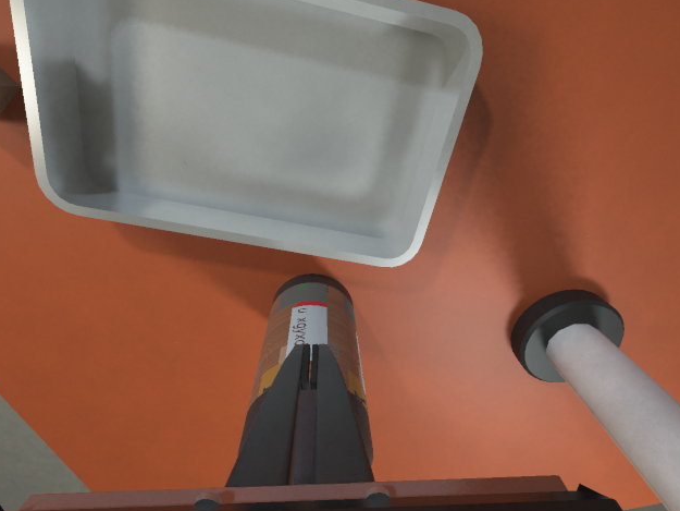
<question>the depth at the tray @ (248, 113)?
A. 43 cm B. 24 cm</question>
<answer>B</answer>
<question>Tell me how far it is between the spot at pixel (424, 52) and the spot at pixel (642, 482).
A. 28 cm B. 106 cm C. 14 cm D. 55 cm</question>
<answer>D</answer>
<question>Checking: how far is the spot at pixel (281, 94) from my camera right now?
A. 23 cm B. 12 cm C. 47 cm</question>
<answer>A</answer>
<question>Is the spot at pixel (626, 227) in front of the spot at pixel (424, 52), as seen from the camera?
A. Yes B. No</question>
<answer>B</answer>
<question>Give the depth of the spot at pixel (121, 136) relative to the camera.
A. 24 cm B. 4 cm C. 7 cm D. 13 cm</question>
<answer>A</answer>
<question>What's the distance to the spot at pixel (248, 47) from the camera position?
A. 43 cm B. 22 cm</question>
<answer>B</answer>
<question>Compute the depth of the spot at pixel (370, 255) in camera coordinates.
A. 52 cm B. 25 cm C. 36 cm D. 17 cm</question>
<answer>B</answer>
